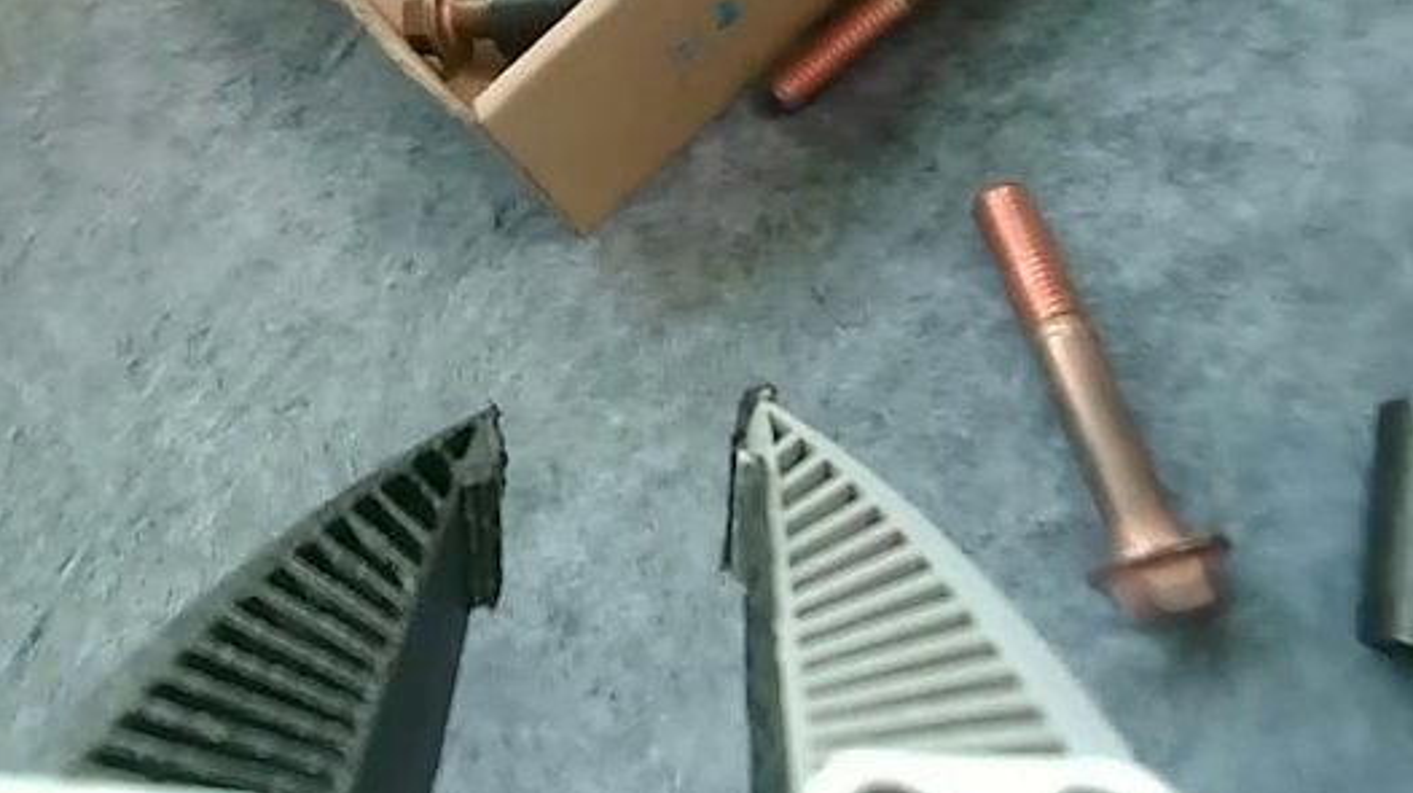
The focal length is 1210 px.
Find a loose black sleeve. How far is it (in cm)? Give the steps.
Pixel: (1403, 525)
Edge pixels: (1395, 399), (1395, 654)
Size in pixels = 654 − 399 = 255 px
Actual size ≈ 3.4 cm
Depth = focal length × actual size / size in pixels = 1210 × 3.4 / 255 = 16.1 cm
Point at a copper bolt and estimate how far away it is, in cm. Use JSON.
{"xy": [1089, 399], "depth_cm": 18.7}
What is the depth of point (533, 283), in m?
0.240
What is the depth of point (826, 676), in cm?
8.9
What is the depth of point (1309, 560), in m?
0.176
